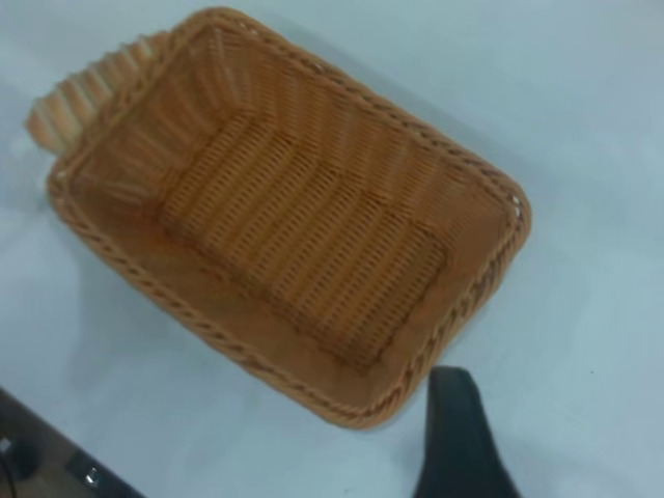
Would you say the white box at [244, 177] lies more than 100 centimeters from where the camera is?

Can't see any white box.

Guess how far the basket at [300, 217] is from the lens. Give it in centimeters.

50.9 centimeters.

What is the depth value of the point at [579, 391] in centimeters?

46.5 centimeters.

